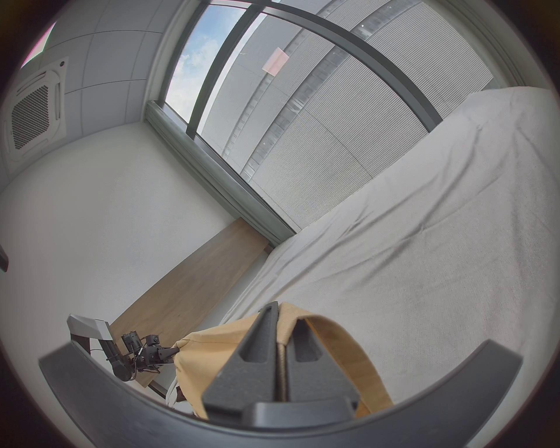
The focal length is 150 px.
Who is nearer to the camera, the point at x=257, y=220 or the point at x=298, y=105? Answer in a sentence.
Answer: Measured from the camera, the closer of the point at x=257, y=220 and the point at x=298, y=105 is the point at x=298, y=105.
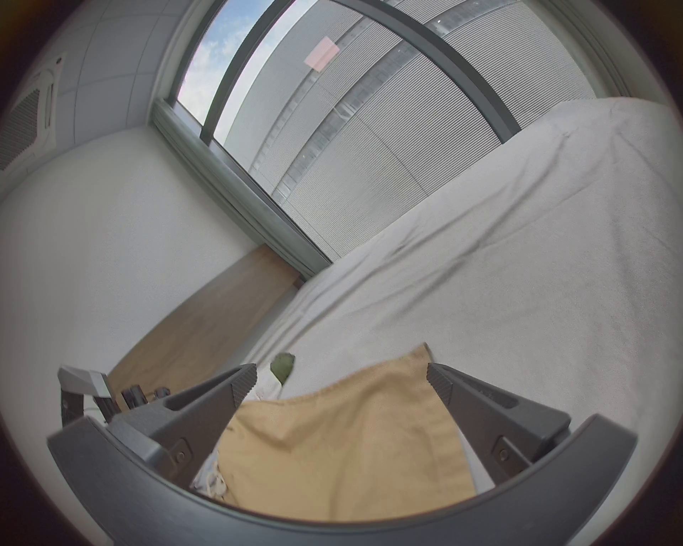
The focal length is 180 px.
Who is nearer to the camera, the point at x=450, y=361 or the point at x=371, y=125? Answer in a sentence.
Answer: Measured from the camera, the closer of the point at x=450, y=361 and the point at x=371, y=125 is the point at x=450, y=361.
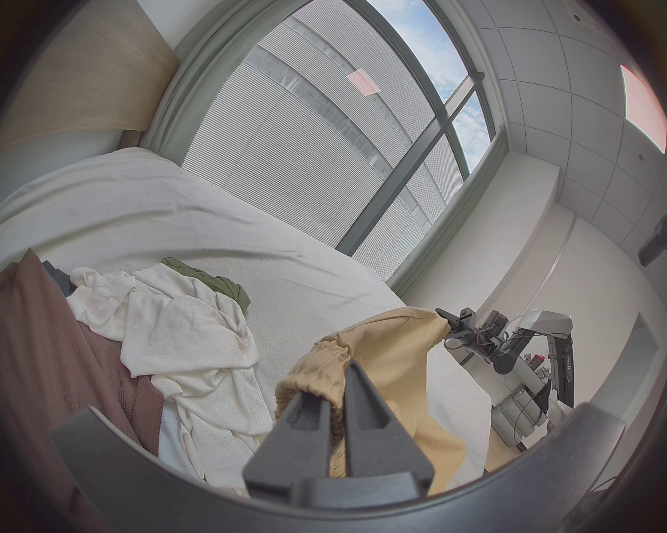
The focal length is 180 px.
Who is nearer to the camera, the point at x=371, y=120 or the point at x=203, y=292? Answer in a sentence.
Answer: Measured from the camera, the closer of the point at x=371, y=120 and the point at x=203, y=292 is the point at x=203, y=292.
